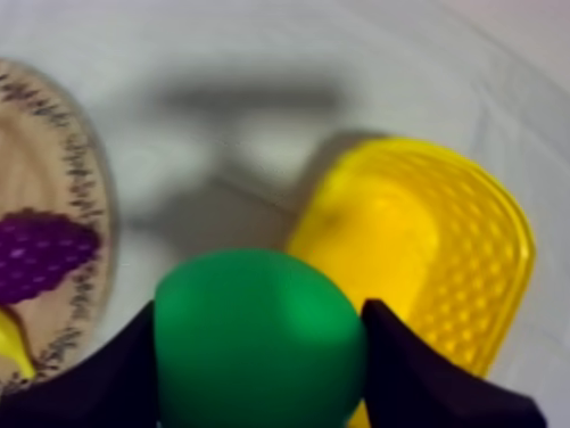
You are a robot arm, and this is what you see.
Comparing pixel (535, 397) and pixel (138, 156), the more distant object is pixel (535, 397).
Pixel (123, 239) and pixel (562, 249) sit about 44.7 cm from each other.
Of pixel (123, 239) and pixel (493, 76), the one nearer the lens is pixel (123, 239).
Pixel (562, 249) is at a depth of 42.2 cm.
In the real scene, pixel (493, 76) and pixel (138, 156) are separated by 34.8 cm, point to point.
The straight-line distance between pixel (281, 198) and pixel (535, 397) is 37.5 cm.
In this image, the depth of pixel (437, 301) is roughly 36.5 cm.
